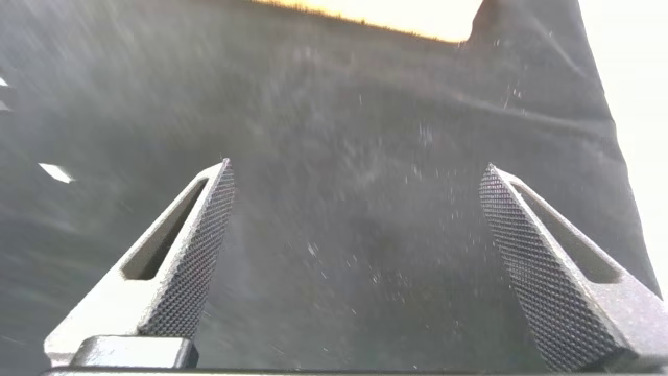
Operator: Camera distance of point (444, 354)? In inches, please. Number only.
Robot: 9.2
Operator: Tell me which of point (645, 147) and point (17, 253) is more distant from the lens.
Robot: point (645, 147)
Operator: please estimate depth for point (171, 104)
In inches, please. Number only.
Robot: 12.3
